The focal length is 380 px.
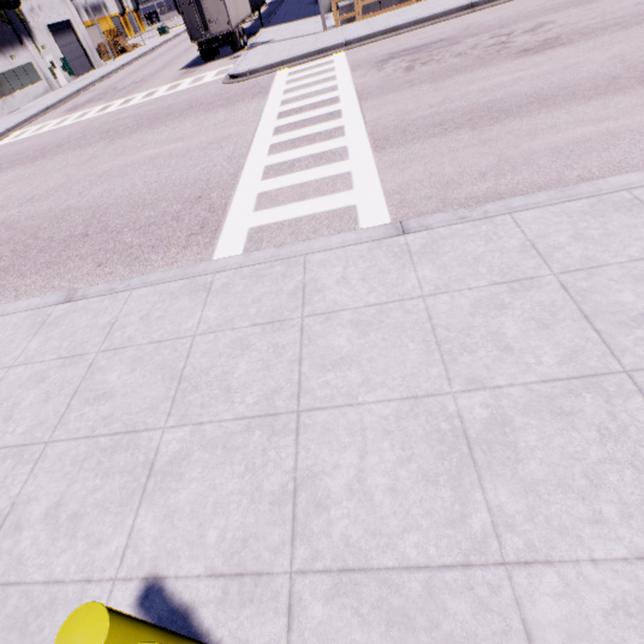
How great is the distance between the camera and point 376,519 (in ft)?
8.34

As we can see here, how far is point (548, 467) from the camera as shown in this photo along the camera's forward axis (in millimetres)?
2585

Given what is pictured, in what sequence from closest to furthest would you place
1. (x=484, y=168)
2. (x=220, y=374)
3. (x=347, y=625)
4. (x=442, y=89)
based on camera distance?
(x=347, y=625) < (x=220, y=374) < (x=484, y=168) < (x=442, y=89)

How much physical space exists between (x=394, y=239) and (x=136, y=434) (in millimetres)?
3706

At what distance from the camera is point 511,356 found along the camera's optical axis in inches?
130

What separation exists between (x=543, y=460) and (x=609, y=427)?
1.74 ft

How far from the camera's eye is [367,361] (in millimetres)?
3595

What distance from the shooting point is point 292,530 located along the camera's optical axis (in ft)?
8.50

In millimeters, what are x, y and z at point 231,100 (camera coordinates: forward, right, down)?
(14885, -3482, -8354)

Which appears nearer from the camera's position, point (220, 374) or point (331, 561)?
point (331, 561)

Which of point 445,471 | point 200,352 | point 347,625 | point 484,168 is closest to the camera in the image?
point 347,625

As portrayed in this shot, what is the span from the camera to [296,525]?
261cm

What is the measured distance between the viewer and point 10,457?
3.62 metres

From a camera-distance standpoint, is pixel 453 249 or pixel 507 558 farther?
pixel 453 249

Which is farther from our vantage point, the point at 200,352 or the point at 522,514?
the point at 200,352

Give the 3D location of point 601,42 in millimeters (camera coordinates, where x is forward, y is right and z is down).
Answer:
(9628, 6429, -6431)

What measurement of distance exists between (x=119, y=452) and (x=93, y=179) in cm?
1088

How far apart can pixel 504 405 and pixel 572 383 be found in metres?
0.54

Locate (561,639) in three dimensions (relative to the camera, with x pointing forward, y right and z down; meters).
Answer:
(1.95, 1.22, 1.63)

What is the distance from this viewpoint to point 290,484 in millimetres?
2843

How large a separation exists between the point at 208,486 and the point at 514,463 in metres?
2.27

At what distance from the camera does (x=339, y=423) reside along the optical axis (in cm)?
316

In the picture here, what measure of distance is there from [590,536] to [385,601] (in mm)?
1255
